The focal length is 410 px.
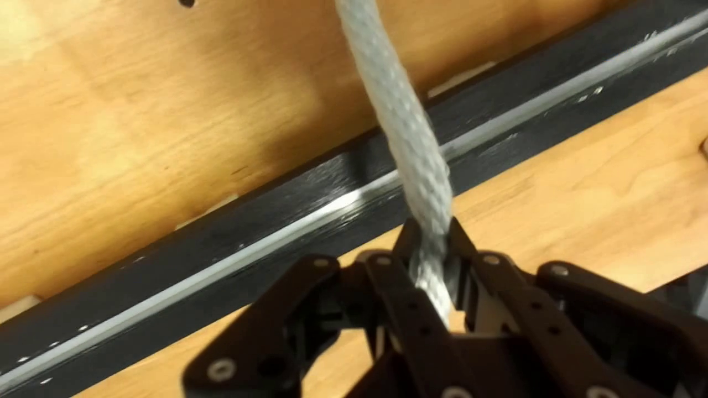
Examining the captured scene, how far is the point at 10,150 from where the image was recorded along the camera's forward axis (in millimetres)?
253

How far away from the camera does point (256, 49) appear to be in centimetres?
25.7

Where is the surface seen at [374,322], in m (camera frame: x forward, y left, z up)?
(0.117, -0.005, -0.035)

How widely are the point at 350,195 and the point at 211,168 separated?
104 millimetres

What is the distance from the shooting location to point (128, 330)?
26.2 centimetres

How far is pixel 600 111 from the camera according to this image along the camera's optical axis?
0.27 m

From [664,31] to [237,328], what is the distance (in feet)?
0.99

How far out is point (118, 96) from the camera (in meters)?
0.25

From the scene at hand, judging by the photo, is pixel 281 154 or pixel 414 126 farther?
pixel 281 154

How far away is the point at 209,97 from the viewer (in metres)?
0.26

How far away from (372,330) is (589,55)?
22.8 centimetres

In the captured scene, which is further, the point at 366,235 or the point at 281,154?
the point at 281,154

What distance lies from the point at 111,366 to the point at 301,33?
0.25 metres

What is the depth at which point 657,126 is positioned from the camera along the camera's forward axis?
35.6 centimetres

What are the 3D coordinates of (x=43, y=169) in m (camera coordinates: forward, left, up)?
(0.262, 0.201, 0.020)

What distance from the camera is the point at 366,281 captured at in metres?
0.12

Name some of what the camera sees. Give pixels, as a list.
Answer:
- string (401, 105)

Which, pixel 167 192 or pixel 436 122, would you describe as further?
pixel 167 192
